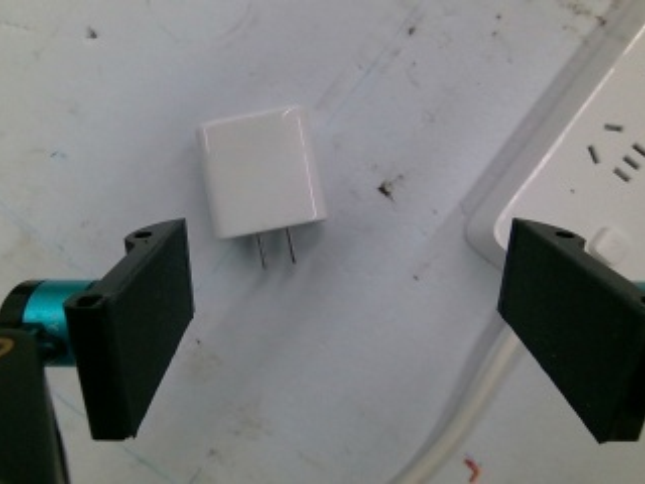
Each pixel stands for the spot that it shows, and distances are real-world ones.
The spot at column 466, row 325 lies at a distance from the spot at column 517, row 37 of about 13.8 centimetres.
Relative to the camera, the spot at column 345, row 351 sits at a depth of 20.2 centimetres.
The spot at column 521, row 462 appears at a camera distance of 20.5 centimetres.
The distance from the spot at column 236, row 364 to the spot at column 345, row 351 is 5.0 centimetres.
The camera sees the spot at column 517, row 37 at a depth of 20.8 centimetres.
